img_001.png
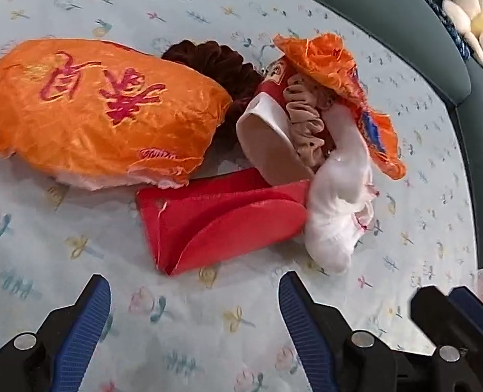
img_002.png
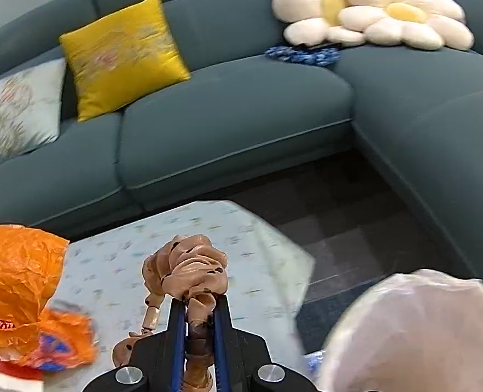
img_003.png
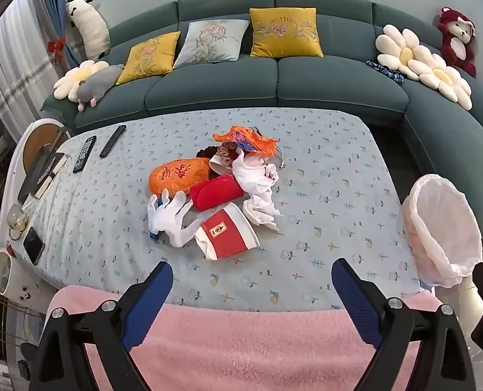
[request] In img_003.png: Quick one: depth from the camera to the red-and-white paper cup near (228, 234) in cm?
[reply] The red-and-white paper cup near (228, 234) sits about 32.7 centimeters away.
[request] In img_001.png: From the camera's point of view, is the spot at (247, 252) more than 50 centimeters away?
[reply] no
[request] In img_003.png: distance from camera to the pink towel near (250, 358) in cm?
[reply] That's 21.7 centimeters.
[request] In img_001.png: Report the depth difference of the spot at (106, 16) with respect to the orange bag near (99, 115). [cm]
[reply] By about 6.8 centimeters.
